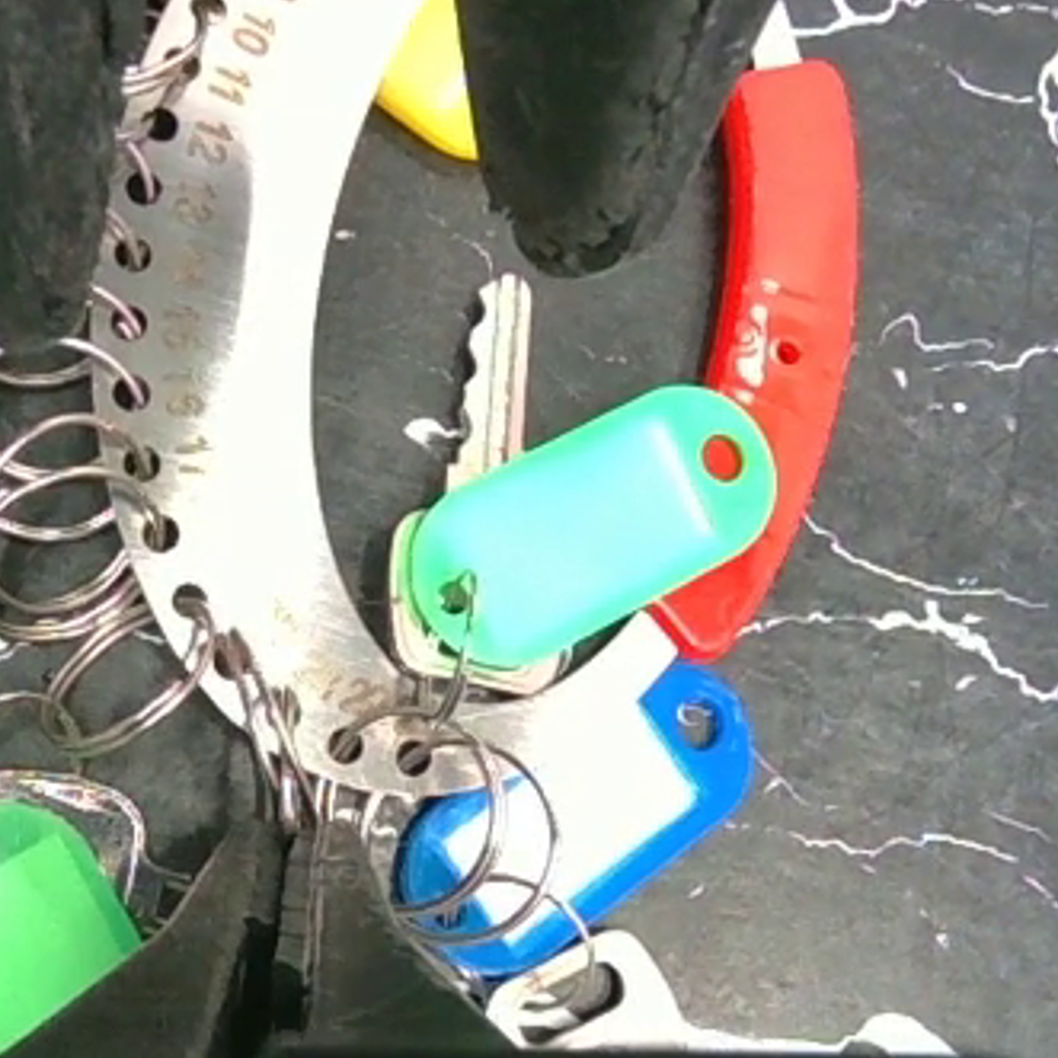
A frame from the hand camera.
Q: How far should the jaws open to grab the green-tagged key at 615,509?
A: Something like 2.1 centimetres.
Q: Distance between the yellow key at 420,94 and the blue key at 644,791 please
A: My estimate is 8.8 centimetres.
